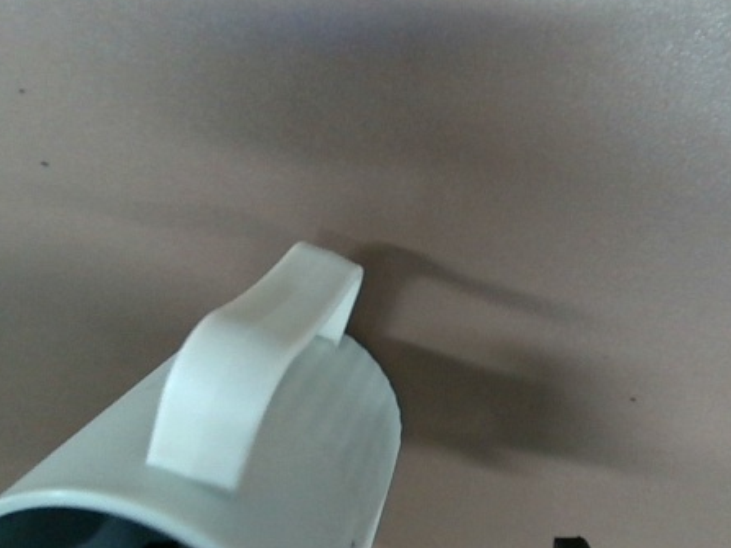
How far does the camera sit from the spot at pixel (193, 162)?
The spot at pixel (193, 162) sits 8 in from the camera.
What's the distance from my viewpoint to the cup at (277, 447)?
The cup at (277, 447) has a depth from the camera of 5 in.
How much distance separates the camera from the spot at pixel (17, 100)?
The estimated depth of the spot at pixel (17, 100) from the camera is 8 in.
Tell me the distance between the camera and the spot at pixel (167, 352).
The spot at pixel (167, 352) sits 9 in from the camera.
